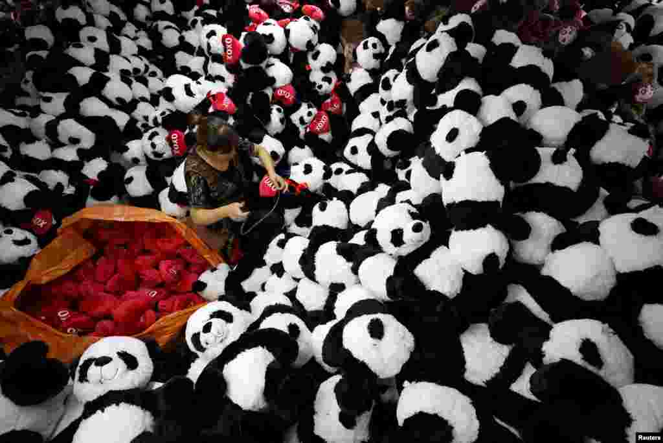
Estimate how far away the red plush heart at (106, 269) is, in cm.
192.2
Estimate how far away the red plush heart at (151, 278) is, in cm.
191.5
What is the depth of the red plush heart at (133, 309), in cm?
171.6
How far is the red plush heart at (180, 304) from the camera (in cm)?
182.4
